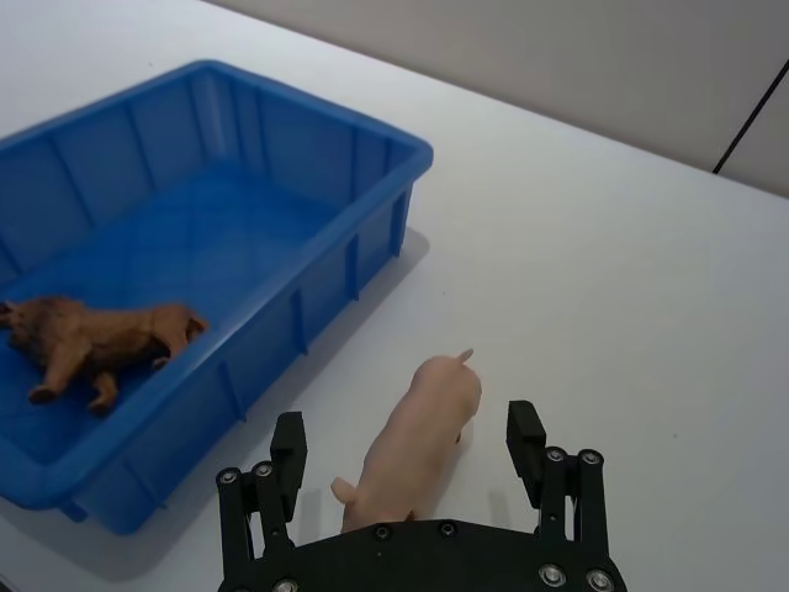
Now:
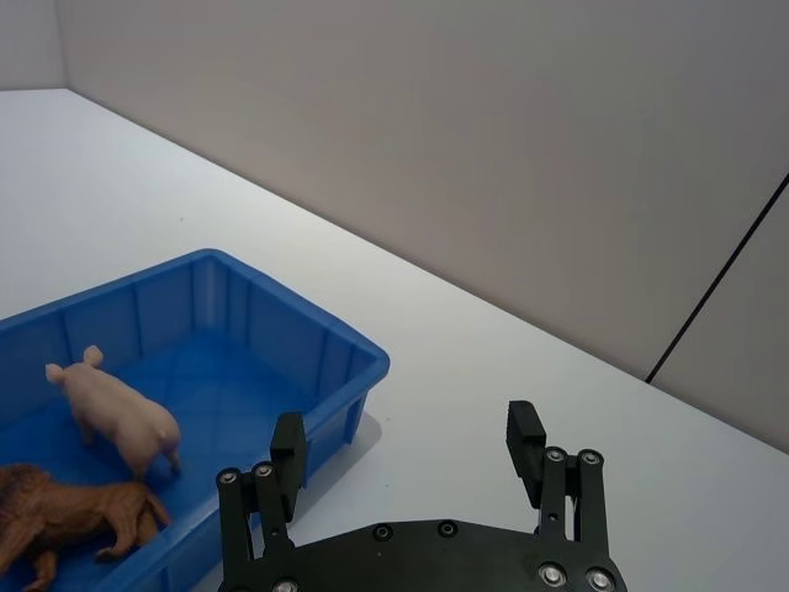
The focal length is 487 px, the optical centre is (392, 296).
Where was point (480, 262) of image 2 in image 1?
[513, 60]
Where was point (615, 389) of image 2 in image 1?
[678, 182]
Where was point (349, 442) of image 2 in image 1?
[396, 254]
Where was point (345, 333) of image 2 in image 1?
[377, 127]
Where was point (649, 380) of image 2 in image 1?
[716, 170]
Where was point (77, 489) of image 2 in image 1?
[115, 311]
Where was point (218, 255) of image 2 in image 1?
[216, 66]
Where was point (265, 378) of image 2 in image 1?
[294, 201]
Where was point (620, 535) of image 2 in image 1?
[697, 318]
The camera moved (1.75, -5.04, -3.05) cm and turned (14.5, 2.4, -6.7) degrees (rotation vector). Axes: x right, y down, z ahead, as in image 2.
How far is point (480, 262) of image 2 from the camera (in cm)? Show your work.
Same point in image 1: (513, 60)
Lens distortion: small
With the camera's turn undone = (513, 60) rotated by (-14.5, -2.4, 6.7) degrees = (500, 212)
Parallax in y = 212 - 262 = -50 px
Pixels from centre = 212 - 296 = -84 px
Depth = (focal length * move down - pixels from centre * move ahead) / parallax = (487 * (-5.04) - (-84) * (-3.05)) / (-50) = (-2454.48 - 256.2) / (-50) = -2710.68 / (-50) = 54.2 cm
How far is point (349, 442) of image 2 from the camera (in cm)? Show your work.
Same point in image 1: (396, 254)
Lens distortion: small
With the camera's turn undone = (396, 254) rotated by (-14.5, -2.4, 6.7) degrees = (373, 377)
Parallax in y = 377 - 442 = -65 px
Pixels from centre = 377 - 296 = 81 px
Depth = (focal length * move down - pixels from centre * move ahead) / parallax = (487 * (-5.04) - 81 * (-3.05)) / (-65) = (-2454.48 - (-247.05)) / (-65) = -2207.43 / (-65) = 34.0 cm
